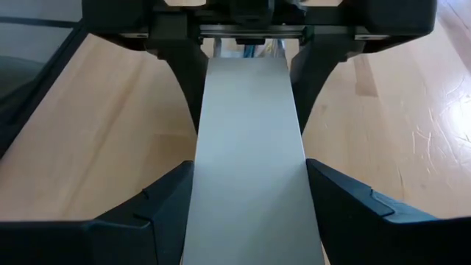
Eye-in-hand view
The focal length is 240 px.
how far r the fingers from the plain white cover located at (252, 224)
Around 2.8 centimetres, I'd say.
